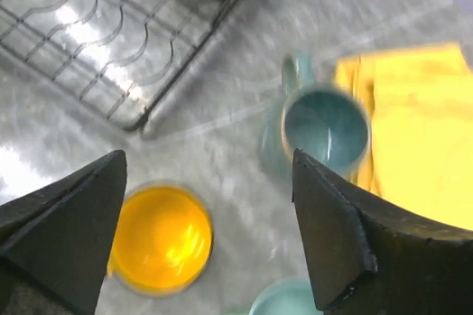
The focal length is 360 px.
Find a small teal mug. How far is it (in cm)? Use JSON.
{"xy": [316, 119], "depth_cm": 40.5}
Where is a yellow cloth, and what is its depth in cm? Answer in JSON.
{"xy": [432, 162], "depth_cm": 40.1}
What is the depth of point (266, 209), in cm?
39.3
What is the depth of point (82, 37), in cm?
40.7
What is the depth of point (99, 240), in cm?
11.7
